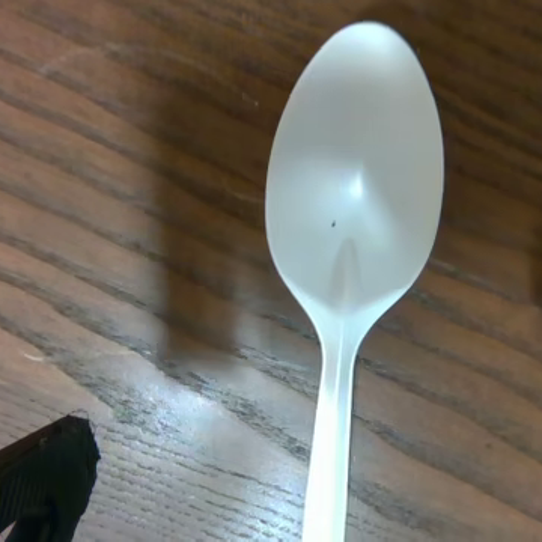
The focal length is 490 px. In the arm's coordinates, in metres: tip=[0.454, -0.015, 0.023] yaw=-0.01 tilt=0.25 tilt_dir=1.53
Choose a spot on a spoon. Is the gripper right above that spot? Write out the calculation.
Spoon: at (353, 196)
Spot straight below the gripper: (313, 376)
Offset right in the image ≈ 0.008 m
Offset up in the image ≈ 0.047 m
Image right, in the arm's axes = (cos(yaw), sin(yaw)) = (cos(-0.01), sin(-0.01)) = (1.000, -0.010)
Image up, in the arm's axes = (-sin(yaw), cos(yaw)) = (0.010, 1.000)
Move = offset right × image right + offset up × image up = 0.008 × (1.000, -0.010) + 0.047 × (0.010, 1.000) = (0.008, 0.047) m
New position = tip + move = (0.454, -0.015) + (0.008, 0.047) = (0.462, 0.032) m
Length of the move = √(0.008² + 0.047²) = 0.048 m
Lined up (within 0.02 m)? 0.048 ≥ 0.02, so no
